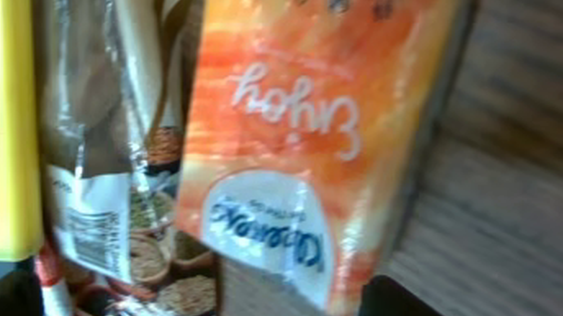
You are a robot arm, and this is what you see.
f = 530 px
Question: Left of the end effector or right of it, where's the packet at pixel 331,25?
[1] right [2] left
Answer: 1

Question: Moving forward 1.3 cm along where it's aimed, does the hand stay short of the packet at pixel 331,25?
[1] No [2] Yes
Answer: 2

